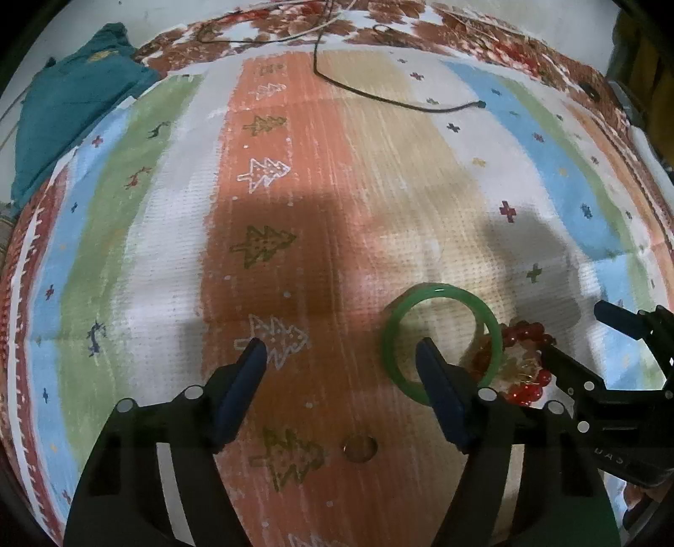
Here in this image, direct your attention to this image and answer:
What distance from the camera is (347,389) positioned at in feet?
0.43

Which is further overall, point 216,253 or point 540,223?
point 540,223

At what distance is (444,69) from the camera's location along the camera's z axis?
281 mm

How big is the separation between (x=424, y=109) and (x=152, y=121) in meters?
0.33

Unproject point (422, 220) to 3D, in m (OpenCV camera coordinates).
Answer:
(0.056, -0.039, 0.169)

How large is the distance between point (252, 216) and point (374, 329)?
11.0 centimetres

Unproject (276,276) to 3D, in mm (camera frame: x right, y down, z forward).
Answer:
(-38, -1, 149)

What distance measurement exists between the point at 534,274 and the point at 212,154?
0.28 metres

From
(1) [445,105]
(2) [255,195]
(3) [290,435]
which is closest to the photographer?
(3) [290,435]

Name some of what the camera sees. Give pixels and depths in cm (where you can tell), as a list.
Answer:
- small ring (358, 448)
- striped cloth (294, 189): 17.7 cm

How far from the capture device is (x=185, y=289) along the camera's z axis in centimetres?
14.2

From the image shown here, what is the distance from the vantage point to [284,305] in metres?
0.14

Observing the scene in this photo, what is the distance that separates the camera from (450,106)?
0.23 metres

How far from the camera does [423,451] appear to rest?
0.12 meters

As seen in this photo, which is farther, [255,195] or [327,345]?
[255,195]

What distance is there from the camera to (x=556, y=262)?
0.519 ft

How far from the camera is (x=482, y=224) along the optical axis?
170mm

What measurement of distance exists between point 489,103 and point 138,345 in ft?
1.48
